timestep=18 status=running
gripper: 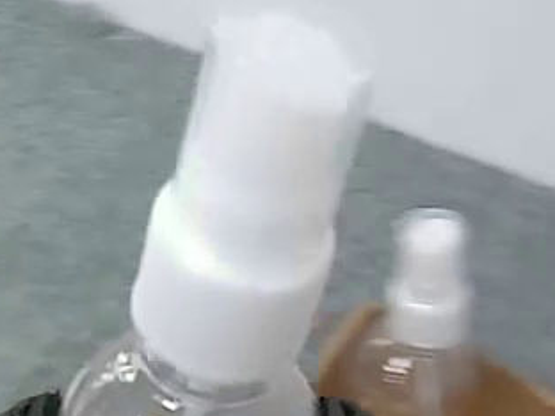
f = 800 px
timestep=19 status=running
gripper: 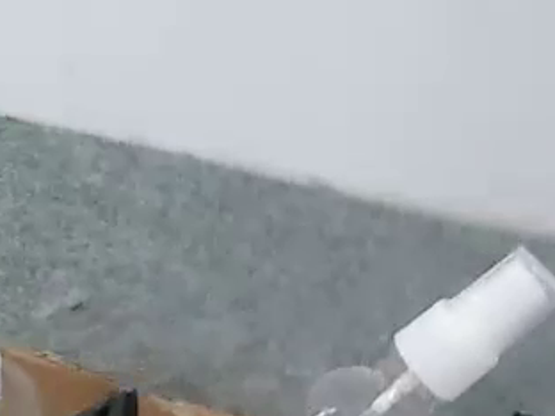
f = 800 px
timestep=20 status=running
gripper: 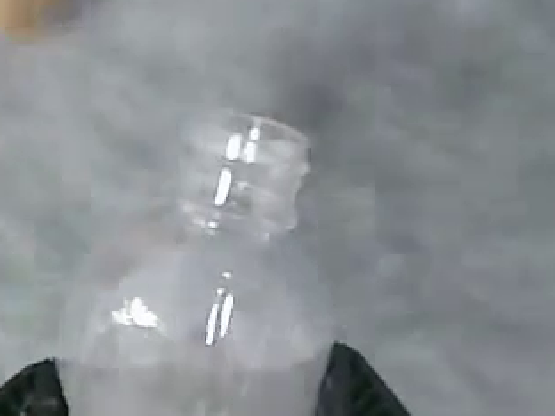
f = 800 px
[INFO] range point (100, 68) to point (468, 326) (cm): 10.9
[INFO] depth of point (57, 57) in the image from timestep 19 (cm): 51.9
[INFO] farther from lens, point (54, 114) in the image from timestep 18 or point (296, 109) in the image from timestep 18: point (54, 114) in the image from timestep 18
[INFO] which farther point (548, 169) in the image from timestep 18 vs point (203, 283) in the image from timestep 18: point (548, 169) in the image from timestep 18
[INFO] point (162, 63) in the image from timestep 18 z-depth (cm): 64.4
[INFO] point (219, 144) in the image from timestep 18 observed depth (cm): 8.9
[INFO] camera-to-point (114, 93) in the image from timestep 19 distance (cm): 53.1
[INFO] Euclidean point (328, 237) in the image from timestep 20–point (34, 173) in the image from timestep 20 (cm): 7.1
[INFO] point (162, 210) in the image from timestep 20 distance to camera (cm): 18.8
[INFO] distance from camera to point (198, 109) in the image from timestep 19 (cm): 52.9
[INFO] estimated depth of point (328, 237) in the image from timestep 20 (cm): 19.4
